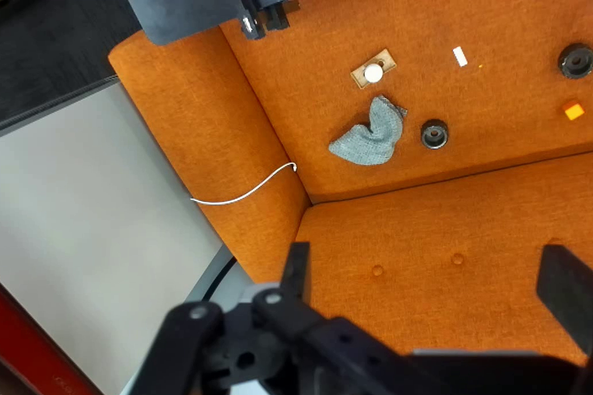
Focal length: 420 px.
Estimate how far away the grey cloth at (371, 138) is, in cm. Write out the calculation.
Real size ≈ 16.8 cm
Edges: (349, 161), (401, 108)
Apparent size = √((401 − 349)² + (161 − 108)²) = 74 px
Distance = focal length × real size / apparent size = 420 × 16.8 / 74 = 95.4 cm
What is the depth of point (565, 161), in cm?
90.8
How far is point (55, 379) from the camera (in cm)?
45.4
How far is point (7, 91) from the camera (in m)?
1.888
